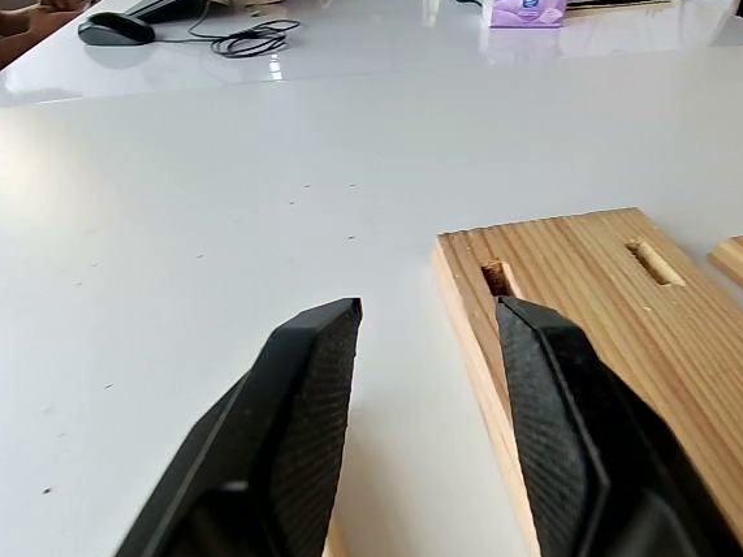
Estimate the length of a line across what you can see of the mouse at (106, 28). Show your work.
Actual span ~ 10.3 cm
Opposite edges: (78, 28), (152, 28)
Span in pixels = 152 - 78 = 74 px
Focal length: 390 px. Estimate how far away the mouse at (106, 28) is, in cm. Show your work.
Distance = focal length * actual span / span in pixels = 390 * 10.3 / 74 = 54.3 cm
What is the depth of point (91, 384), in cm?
19.4
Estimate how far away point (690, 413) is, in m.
0.149
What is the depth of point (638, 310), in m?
0.186
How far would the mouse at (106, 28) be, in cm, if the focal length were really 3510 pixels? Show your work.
Distance = focal length * actual span / span in pixels = 3510 * 10.3 / 74 = 488.6 cm
